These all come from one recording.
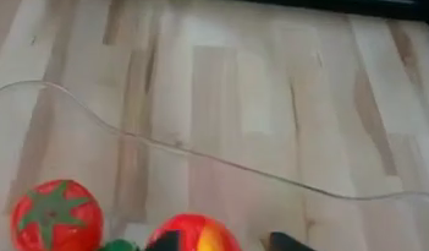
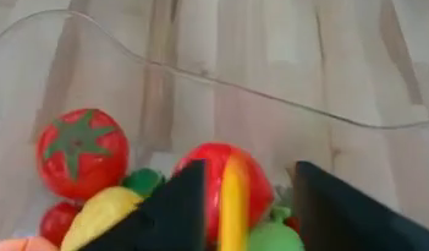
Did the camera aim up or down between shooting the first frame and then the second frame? down
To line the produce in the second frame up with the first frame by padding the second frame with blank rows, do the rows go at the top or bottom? top
